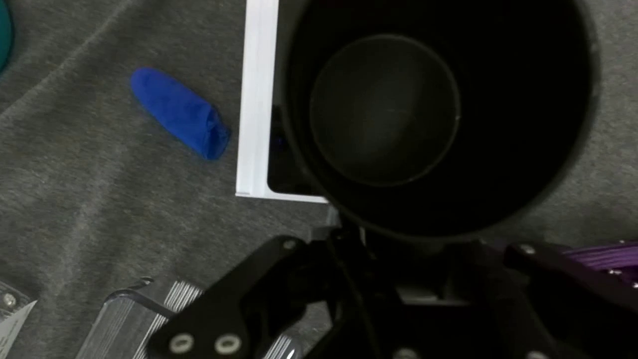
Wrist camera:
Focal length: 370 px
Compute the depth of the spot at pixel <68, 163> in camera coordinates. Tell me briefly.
The depth is 8.7 in.
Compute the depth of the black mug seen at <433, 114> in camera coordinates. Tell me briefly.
The depth is 6.8 in.
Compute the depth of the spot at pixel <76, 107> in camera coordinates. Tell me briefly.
The depth is 8.5 in.
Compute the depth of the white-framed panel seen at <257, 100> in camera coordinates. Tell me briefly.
The depth is 8.2 in.
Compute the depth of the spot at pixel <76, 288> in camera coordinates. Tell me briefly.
The depth is 9.0 in.
